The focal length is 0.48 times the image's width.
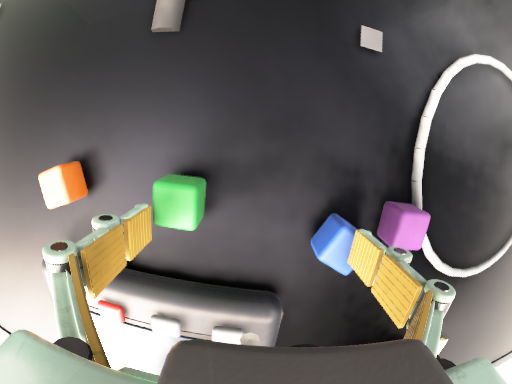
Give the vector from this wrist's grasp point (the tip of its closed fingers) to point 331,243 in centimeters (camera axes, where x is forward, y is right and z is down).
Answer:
(0.2, 6.7, 0.8)

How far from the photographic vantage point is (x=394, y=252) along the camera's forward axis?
15.4cm

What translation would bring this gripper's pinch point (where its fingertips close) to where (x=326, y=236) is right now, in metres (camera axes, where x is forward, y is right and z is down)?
(0.013, 0.066, 0.004)

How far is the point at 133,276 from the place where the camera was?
229mm

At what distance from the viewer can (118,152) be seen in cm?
22.2

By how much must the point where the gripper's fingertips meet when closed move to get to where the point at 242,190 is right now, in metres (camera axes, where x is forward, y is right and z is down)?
(0.030, -0.011, -0.038)

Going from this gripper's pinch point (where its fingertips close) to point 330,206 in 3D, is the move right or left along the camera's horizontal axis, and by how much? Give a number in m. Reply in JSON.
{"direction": "right", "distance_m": 0.075}

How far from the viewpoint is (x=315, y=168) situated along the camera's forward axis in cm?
22.7

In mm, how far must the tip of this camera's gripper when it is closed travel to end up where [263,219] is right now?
39

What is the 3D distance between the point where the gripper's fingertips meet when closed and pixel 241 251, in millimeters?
53

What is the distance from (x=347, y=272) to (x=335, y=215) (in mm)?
56

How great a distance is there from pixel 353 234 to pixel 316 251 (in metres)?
0.04

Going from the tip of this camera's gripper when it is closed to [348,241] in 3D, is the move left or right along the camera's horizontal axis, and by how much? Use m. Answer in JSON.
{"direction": "right", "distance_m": 0.082}

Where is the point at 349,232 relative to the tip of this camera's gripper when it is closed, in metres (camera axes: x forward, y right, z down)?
(-0.002, 0.082, -0.002)

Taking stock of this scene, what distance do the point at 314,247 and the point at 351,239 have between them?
0.123ft

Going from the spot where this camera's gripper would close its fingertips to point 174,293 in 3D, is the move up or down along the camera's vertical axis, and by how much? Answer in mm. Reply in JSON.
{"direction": "down", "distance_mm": 63}

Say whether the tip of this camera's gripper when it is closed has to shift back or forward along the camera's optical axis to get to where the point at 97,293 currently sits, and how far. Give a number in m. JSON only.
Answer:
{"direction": "back", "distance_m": 0.087}

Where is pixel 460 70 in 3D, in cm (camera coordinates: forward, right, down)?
(19.8, 24.4, -14.5)

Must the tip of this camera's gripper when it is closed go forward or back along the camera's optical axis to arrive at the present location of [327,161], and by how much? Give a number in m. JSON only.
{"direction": "forward", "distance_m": 0.024}

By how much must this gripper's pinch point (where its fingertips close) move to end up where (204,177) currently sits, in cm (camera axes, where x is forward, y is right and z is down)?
(2.7, -4.7, -5.0)
